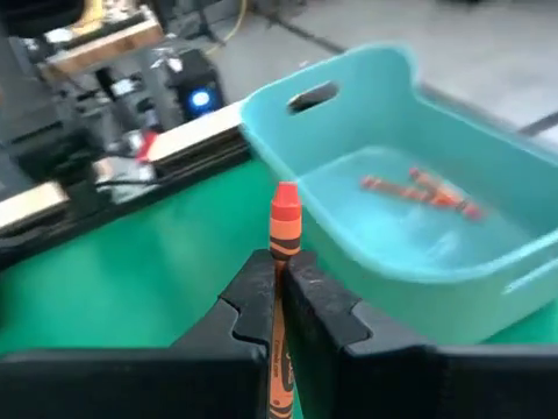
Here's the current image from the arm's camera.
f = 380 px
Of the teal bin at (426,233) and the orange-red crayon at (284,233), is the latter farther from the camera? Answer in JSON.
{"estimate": false}

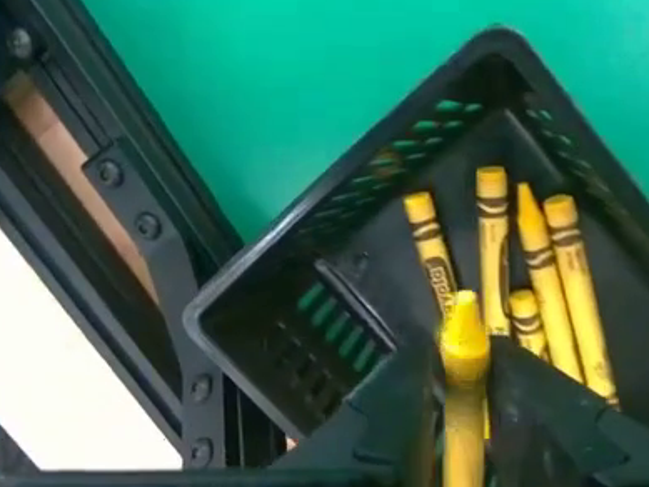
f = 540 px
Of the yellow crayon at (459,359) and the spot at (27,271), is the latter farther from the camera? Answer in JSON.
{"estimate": true}

